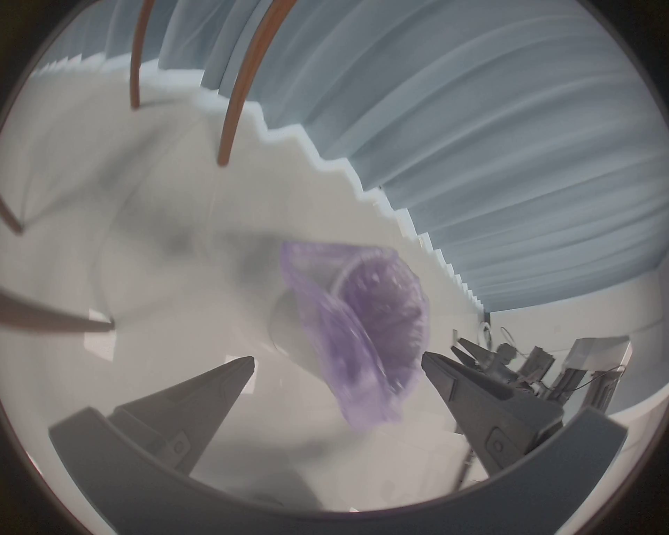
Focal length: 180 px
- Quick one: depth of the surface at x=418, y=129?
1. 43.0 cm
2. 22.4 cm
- 1.
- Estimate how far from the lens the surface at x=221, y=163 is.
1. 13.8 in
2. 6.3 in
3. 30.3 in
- 1.
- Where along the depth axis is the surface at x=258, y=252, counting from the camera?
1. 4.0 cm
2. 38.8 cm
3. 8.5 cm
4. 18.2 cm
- 2.
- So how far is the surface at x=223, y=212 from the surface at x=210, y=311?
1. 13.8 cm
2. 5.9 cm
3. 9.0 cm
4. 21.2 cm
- 4.
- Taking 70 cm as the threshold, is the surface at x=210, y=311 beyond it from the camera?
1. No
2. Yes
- 1.
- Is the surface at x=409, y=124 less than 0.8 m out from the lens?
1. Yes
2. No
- 1.
